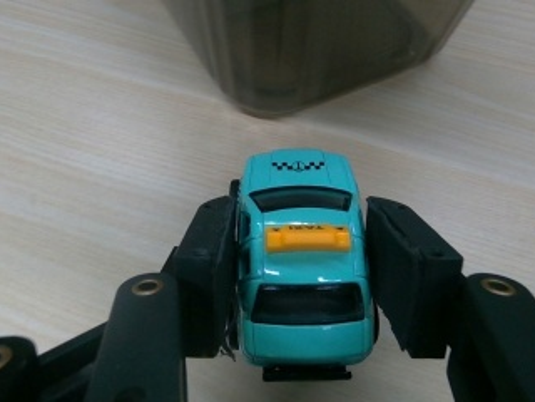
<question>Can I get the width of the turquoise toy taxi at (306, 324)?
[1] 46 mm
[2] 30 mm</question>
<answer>[2]</answer>
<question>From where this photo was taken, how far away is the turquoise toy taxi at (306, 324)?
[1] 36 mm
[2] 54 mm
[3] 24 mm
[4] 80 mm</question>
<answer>[4]</answer>
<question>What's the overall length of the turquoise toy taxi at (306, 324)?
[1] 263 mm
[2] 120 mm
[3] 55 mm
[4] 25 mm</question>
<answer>[3]</answer>
